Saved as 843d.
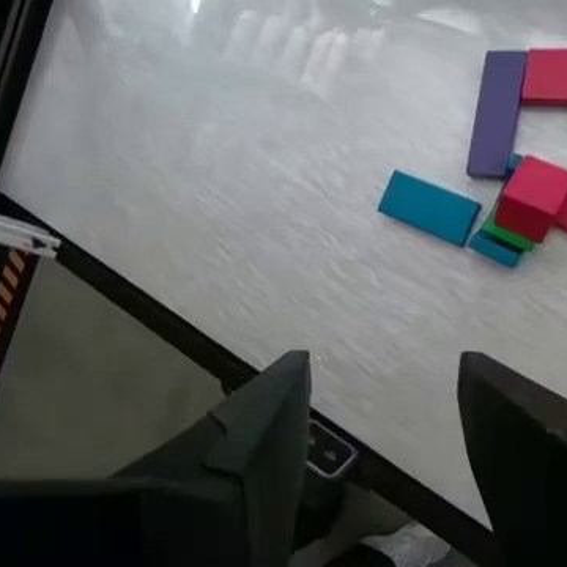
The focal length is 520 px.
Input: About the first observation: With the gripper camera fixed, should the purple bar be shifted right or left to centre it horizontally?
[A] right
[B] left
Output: B
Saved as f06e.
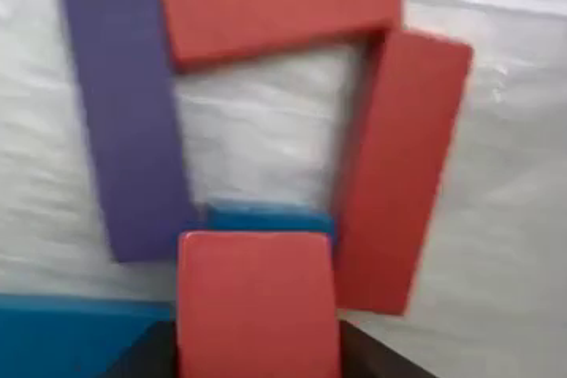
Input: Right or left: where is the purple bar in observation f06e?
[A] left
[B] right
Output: A
